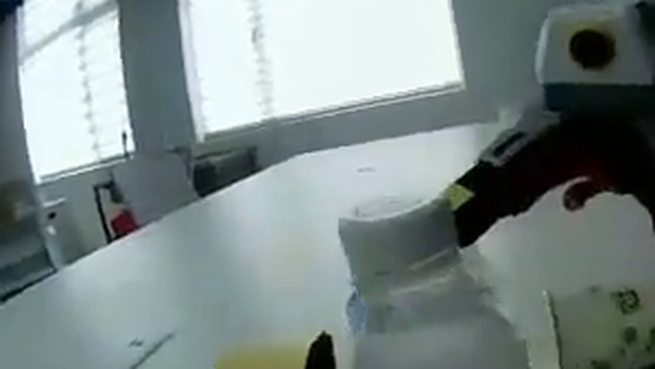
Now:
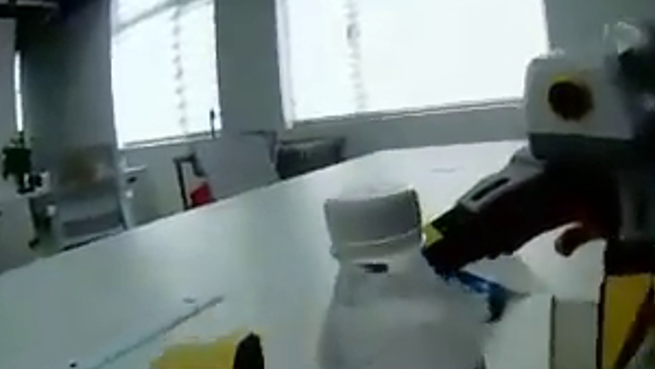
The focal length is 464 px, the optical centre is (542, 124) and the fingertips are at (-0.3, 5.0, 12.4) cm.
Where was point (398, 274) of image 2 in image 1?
[437, 295]
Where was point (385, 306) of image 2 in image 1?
[424, 330]
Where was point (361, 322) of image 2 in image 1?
[398, 349]
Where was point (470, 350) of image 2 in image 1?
[522, 364]
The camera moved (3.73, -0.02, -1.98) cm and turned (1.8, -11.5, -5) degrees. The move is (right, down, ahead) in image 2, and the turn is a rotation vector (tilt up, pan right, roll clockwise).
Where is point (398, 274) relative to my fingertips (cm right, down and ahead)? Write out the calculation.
Same point in image 1: (437, 295)
Lens distortion: large, but it has little effect on this depth
Corrected for the turn = (437, 295) rotated by (-1.8, 11.5, 5) degrees = (516, 301)
Parallax in x = 516 - 398 = 118 px
Pixels from centre = 516 - 542 = -26 px
Depth = (focal length * move right - pixels from centre * move ahead) / parallax = (464 * 3.73 - (-26) * (-1.98)) / 118 = (1730.72 - 51.48) / 118 = 1679.24 / 118 = 14.2 cm
Right of the camera ≈ -4.8 cm
Down from the camera ≈ 4.9 cm
Offset = (right, down, depth) - fingertips = (-4.8, 4.9, 14.2) - (-0.3, 5.0, 12.4) = (-4.5, -0.1, 1.8) cm
Between the fingers? no
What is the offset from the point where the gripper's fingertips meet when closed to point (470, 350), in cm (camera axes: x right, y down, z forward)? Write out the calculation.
Same point in image 1: (522, 364)
Lens distortion: large, but it has little effect on this depth
Corrected for the turn = (522, 364) rotated by (-1.8, 11.5, 5) degrees = (594, 386)
Parallax in x = 594 - 470 = 124 px
Pixels from centre = 594 - 542 = 52 px
Depth = (focal length * move right - pixels from centre * move ahead) / parallax = (464 * 3.73 - 52 * (-1.98)) / 124 = (1730.72 - (-102.96)) / 124 = 1833.68 / 124 = 14.8 cm
Right of the camera ≈ -2.5 cm
Down from the camera ≈ 7.9 cm
Offset = (right, down, depth) - fingertips = (-2.5, 7.9, 14.8) - (-0.3, 5.0, 12.4) = (-2.2, 2.9, 2.4) cm
Between the fingers? no
